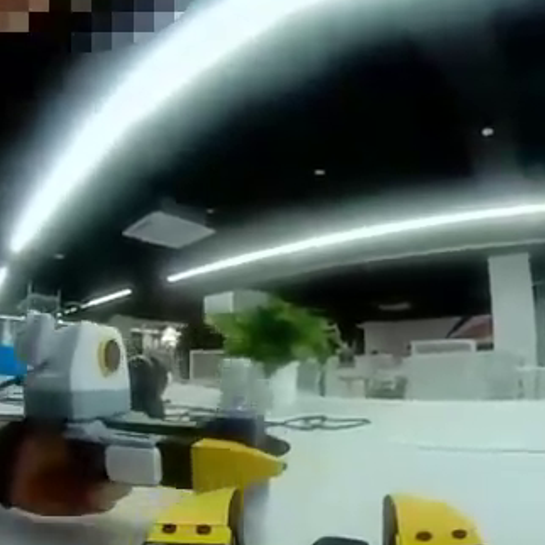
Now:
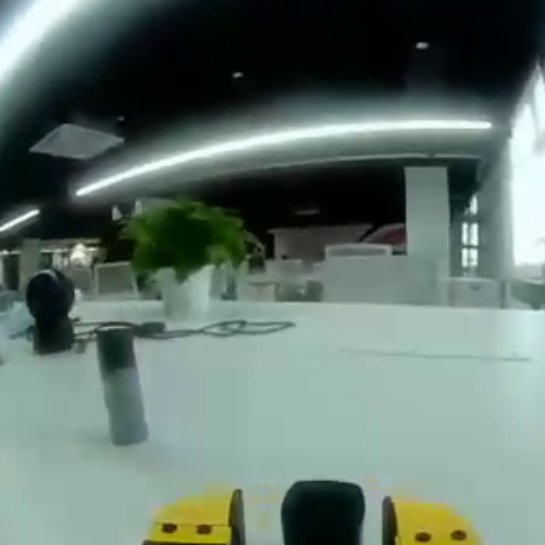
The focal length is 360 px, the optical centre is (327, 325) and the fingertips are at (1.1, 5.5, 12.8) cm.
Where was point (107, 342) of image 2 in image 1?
[195, 424]
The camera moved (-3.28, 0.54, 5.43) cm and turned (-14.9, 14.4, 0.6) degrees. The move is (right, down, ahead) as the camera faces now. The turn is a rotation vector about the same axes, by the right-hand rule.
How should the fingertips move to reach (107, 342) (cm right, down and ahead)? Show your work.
Match in image 1: (195, 424)
Lens distortion: too large to triangulate
Estimated depth ≈ 21.2 cm
Right of the camera ≈ -15.0 cm
Down from the camera ≈ 1.2 cm
Offset = (right, down, depth) − fingertips = (-15.0, 1.2, 21.2) − (1.1, 5.5, 12.8) = (-16.1, -4.3, 8.4) cm
If I closed now, would that point be between the fingertips? no
